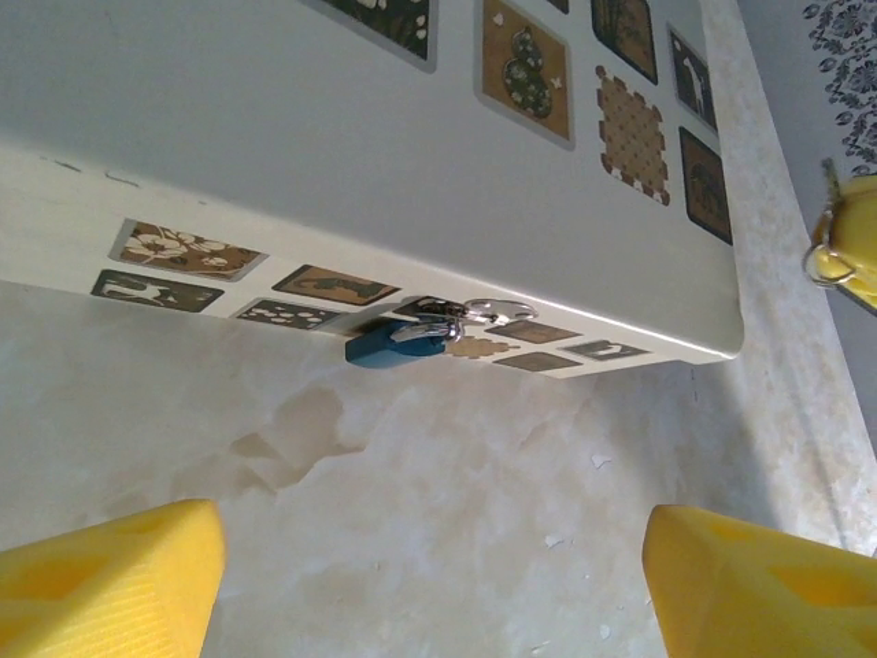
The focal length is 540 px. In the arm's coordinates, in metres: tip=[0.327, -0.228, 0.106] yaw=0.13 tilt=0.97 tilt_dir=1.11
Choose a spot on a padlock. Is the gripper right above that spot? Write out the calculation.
Padlock: pixel (395, 343)
Where the gripper would land: (242, 515)
Gap right in the image ≈ 0.030 m
Gap up in the image ≈ 0.052 m
Image right, in the arm's axes = (cos(yaw), sin(yaw)) = (cos(0.13), sin(0.13)) = (0.992, 0.130)
Image up, in the arm's axes = (-sin(yaw), cos(yaw)) = (-0.130, 0.992)
Move = gap right * image right + gap up * image up = 0.030 * (0.992, 0.130) + 0.052 * (-0.130, 0.992) = (0.023, 0.055) m
Target = tip + move = (0.327, -0.228) + (0.023, 0.055) = (0.350, -0.173) m
Length of the move = sqrt(0.023^2 + 0.055^2) = 0.060 m
Lined up (within 0.02 m)? 0.060 >= 0.02, so no
